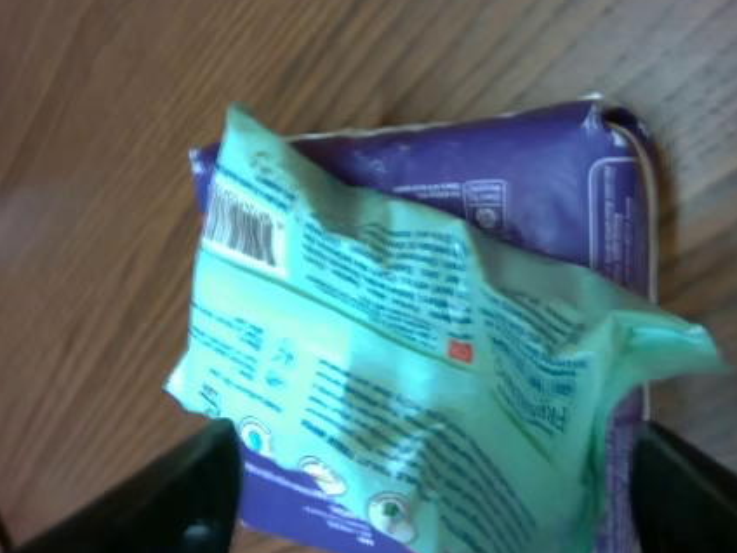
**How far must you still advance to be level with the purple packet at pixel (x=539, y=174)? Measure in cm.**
6.1 centimetres.

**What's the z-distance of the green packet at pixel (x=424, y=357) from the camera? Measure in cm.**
12.0 centimetres.

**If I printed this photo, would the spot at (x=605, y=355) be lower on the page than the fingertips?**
No.

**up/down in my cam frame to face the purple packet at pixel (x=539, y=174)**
Up.

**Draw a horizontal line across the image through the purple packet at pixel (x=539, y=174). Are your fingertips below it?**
Yes.

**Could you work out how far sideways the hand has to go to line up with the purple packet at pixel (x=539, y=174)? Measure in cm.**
Right: 2.6 centimetres.

